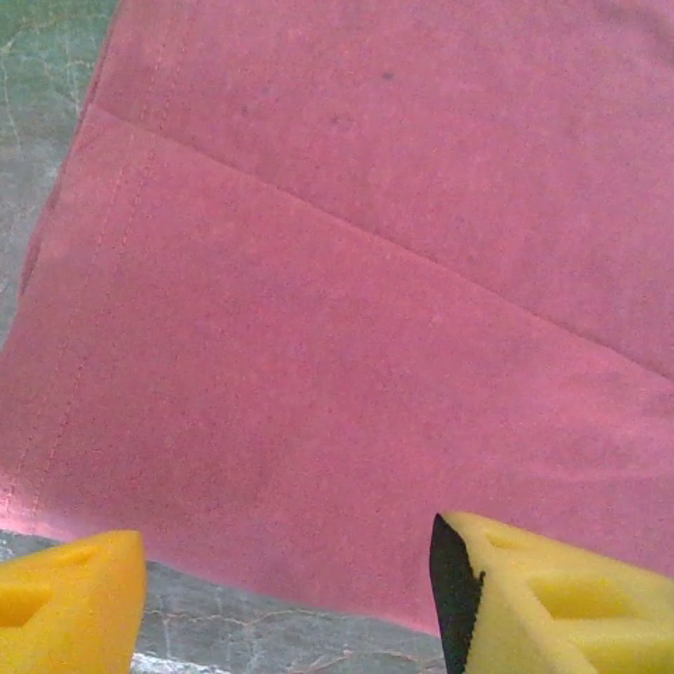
how far ahead along the gripper direction is the cloth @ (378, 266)
A: 16.1 cm
B: 10.1 cm
Answer:
B: 10.1 cm
Would the gripper have to move left or right to meet the cloth?
A: right
B: left
Answer:
A: right
Determine the vertical component, in the gripper camera image, of the cloth's offset from the gripper's pointing line. Answer in centimeters.
Answer:
Up 1.6 cm.
